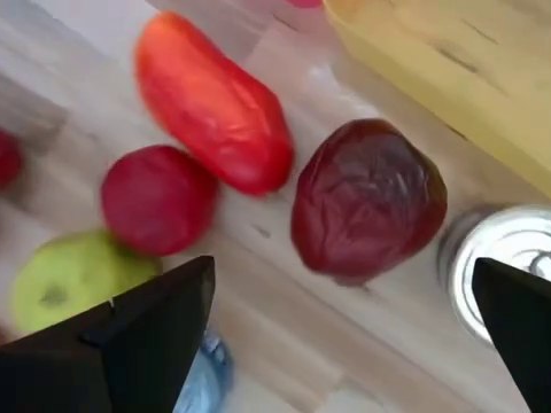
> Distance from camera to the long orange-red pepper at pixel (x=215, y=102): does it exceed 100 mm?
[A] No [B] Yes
B
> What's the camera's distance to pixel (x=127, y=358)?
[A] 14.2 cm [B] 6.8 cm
B
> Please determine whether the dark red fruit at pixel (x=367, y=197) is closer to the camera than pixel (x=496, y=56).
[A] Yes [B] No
A
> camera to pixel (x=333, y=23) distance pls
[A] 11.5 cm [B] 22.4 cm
B
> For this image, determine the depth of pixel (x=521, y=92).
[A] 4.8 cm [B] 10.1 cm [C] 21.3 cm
C
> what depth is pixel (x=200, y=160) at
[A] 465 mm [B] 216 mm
B
